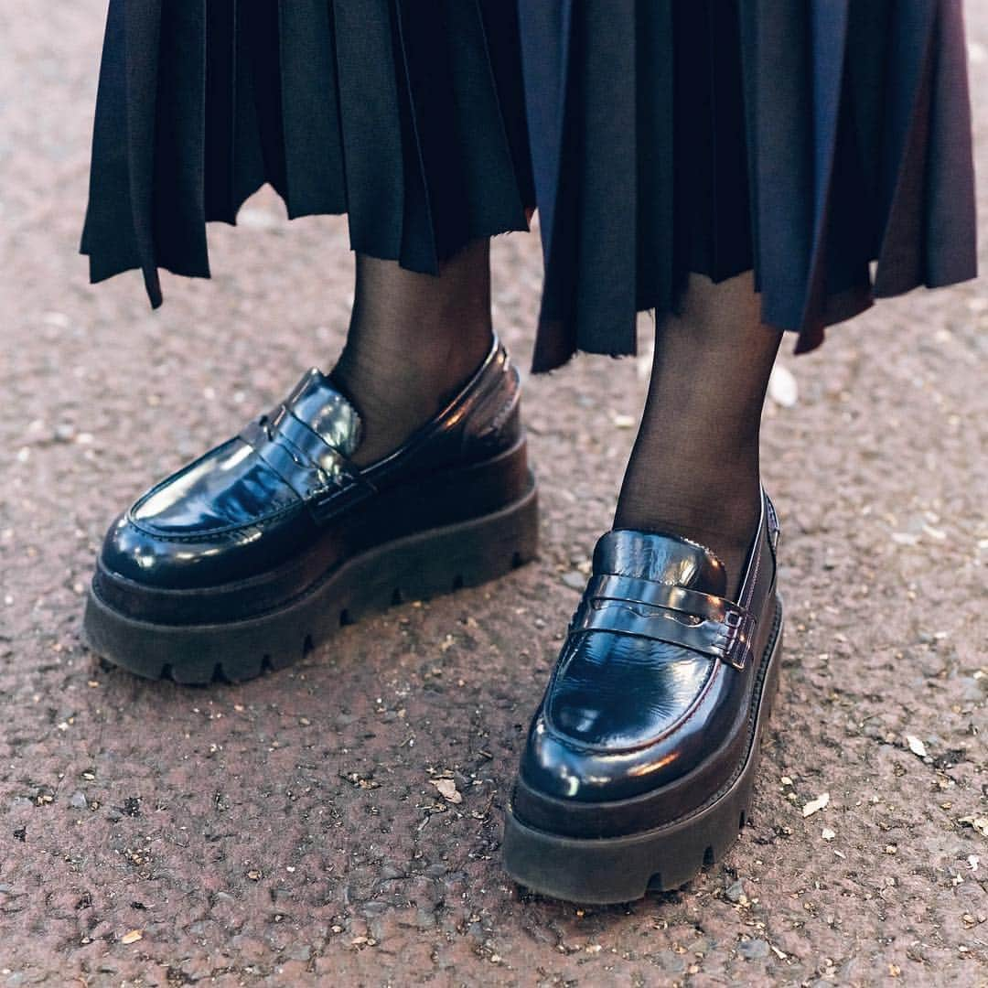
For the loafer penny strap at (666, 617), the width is 2.7 centimetres.
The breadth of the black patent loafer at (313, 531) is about 11.8 centimetres.
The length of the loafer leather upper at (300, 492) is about 24.0 centimetres.
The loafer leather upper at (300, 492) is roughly 8.6 centimetres across.
